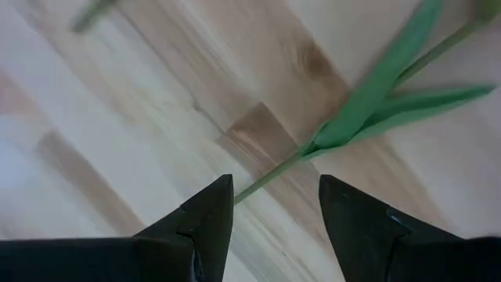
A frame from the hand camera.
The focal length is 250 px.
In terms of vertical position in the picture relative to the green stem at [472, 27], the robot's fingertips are further down.
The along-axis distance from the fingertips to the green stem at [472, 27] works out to 4 centimetres.
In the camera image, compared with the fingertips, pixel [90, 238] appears lower.
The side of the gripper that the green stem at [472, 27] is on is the right.
